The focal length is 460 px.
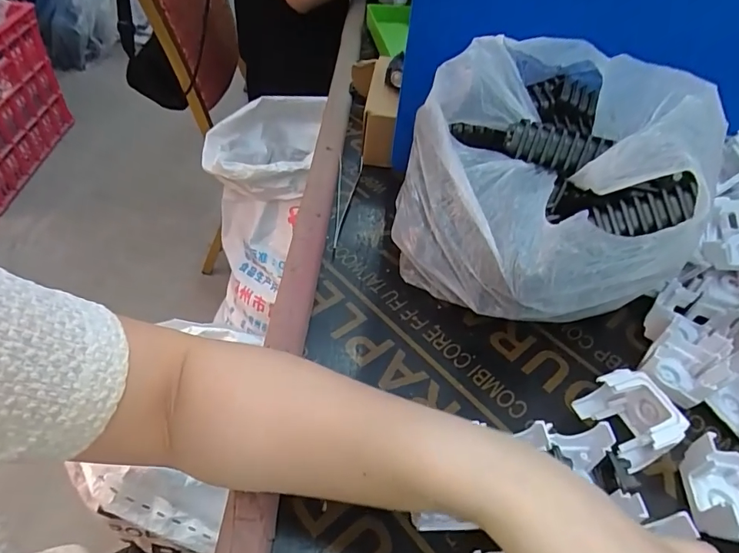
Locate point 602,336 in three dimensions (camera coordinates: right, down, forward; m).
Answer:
(0.199, 0.051, 0.401)

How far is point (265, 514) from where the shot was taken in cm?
27.7

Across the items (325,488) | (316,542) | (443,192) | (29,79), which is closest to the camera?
(325,488)

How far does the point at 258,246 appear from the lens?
91.8 cm

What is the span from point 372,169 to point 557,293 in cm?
29.0

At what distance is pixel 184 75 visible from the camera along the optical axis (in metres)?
0.923

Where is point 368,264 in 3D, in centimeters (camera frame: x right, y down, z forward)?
(-0.1, -1.1, 43.5)

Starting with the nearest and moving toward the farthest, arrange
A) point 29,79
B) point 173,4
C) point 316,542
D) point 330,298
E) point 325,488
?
point 325,488, point 316,542, point 330,298, point 173,4, point 29,79

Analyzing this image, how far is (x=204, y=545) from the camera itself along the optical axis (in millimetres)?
415

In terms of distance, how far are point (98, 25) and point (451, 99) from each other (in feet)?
7.036

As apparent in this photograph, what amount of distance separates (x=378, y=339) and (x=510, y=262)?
12.9 cm

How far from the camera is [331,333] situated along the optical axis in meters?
0.376

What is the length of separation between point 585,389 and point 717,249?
0.510 feet

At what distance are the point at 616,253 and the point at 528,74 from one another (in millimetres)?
220

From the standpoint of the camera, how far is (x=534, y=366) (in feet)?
1.227

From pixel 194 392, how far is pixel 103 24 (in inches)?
87.96

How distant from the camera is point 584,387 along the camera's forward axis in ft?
1.188

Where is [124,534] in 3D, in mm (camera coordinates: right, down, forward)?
(-274, 288, 522)

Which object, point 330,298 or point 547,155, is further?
point 330,298

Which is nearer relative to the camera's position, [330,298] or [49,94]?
[330,298]

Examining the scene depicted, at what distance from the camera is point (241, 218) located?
40.20 inches

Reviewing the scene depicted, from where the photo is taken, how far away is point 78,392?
0.747 ft

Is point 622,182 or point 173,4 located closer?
point 622,182
